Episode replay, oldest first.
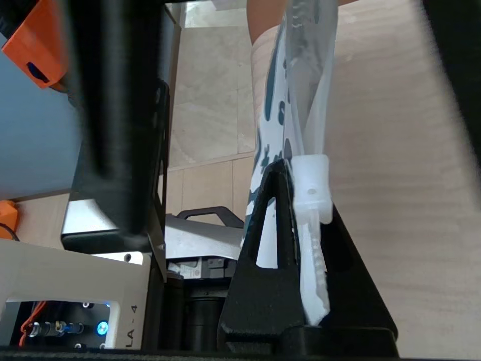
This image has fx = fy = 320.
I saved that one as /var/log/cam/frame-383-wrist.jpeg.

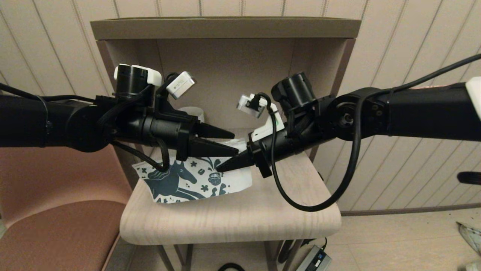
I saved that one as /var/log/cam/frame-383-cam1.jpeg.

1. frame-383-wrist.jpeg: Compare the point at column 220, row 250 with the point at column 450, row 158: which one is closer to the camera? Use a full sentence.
Of the point at column 220, row 250 and the point at column 450, row 158, the camera is closer to the point at column 450, row 158.
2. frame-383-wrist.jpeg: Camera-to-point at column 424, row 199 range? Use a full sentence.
The point at column 424, row 199 appears at a camera distance of 19.6 centimetres.
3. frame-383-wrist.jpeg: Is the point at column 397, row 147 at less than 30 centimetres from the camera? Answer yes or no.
Yes
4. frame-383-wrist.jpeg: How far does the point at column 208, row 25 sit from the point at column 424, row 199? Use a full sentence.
The real-world distance between the point at column 424, row 199 and the point at column 208, row 25 is approximately 181.7 centimetres.
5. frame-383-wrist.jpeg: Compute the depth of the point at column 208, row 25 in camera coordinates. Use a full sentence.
Judging by eye, the point at column 208, row 25 is 177.3 centimetres from the camera.
